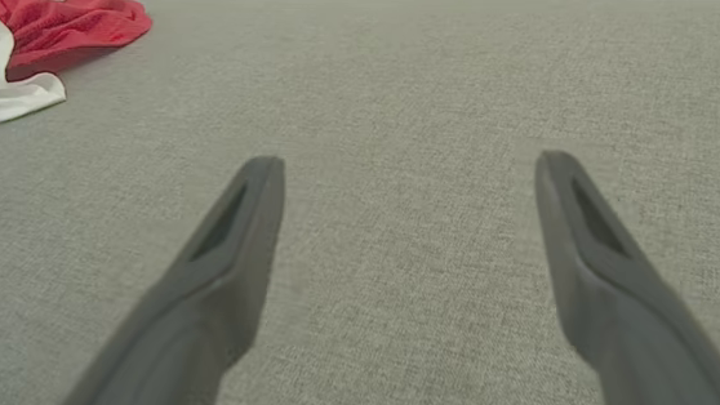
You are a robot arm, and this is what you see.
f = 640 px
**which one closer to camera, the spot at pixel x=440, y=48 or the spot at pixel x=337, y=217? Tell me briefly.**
The spot at pixel x=337, y=217, I think.

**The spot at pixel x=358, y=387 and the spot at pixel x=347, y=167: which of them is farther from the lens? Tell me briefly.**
The spot at pixel x=347, y=167, by depth.

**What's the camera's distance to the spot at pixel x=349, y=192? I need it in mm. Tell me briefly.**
It's 261 mm away.

